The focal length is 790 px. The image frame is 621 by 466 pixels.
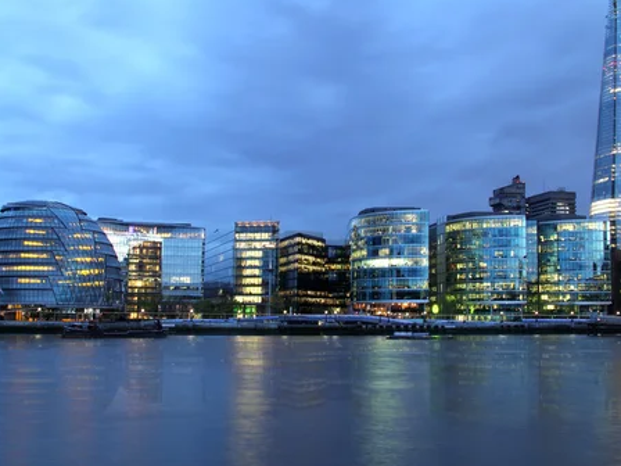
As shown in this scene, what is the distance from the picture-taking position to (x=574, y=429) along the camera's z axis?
38212 mm

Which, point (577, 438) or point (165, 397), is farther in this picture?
point (165, 397)

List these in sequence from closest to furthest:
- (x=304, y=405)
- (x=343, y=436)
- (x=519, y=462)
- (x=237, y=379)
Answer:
(x=519, y=462) < (x=343, y=436) < (x=304, y=405) < (x=237, y=379)

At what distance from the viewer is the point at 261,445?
3361 cm

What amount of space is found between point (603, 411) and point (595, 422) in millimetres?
4683

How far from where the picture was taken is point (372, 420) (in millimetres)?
40367

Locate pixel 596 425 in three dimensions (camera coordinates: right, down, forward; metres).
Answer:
(14.25, 9.57, 39.43)

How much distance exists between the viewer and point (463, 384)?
59089 mm

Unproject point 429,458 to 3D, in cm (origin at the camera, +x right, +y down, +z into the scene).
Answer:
(463, 880, 3106)

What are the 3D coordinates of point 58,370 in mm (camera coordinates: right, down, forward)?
(-22385, 12287, 71355)

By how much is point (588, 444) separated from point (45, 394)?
33.9 m

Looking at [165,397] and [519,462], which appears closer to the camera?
[519,462]

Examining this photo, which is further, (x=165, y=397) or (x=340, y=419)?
(x=165, y=397)

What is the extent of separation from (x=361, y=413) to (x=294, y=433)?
7084mm

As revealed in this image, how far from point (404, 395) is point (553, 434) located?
1565 cm

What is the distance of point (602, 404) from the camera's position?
47.8 meters

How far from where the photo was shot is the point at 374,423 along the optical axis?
39490 mm

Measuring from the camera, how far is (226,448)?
33.1 metres

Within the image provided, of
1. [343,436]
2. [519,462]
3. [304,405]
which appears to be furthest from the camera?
[304,405]

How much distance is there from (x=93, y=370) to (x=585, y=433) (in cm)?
4712

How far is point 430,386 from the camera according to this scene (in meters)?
57.7

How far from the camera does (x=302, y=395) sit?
168 ft

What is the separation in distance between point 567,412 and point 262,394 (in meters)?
19.1
